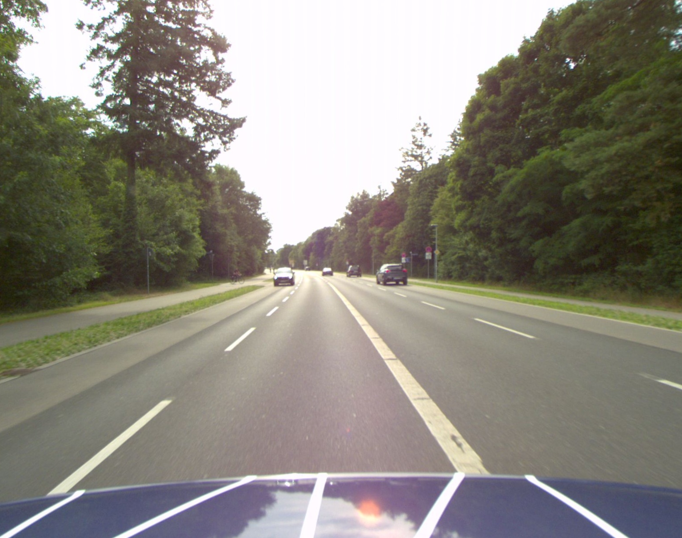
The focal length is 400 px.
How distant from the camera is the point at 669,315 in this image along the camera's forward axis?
42.6 ft

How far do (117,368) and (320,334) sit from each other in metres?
4.58

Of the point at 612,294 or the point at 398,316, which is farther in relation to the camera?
the point at 612,294

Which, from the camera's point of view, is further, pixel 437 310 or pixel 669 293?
pixel 669 293

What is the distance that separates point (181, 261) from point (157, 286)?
12.5ft

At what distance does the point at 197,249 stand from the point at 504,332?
2974cm

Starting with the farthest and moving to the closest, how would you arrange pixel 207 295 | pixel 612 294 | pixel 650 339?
pixel 207 295 → pixel 612 294 → pixel 650 339

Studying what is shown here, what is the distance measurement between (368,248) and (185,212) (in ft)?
165

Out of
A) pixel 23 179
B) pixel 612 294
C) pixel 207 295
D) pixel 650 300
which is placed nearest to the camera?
pixel 23 179

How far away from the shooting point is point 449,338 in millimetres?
9011

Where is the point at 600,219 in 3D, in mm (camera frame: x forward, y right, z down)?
(19891, 12306, -2342)

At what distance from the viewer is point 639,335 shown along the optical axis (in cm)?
885

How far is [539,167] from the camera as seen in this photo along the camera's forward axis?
22.2 m

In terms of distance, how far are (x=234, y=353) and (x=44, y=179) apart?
10426 millimetres

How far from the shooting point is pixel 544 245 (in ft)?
75.2

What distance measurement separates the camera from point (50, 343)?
9596mm

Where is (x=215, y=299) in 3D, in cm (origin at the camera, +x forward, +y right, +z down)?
(2248, -715, 173)

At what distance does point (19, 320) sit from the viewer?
13.4 m

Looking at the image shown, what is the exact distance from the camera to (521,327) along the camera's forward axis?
10.2 meters

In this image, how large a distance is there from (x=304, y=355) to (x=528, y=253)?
20719mm

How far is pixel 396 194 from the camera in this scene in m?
77.1

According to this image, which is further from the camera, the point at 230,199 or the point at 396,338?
the point at 230,199

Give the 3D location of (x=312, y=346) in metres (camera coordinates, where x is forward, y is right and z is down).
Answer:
(8.54, -0.64, 1.65)
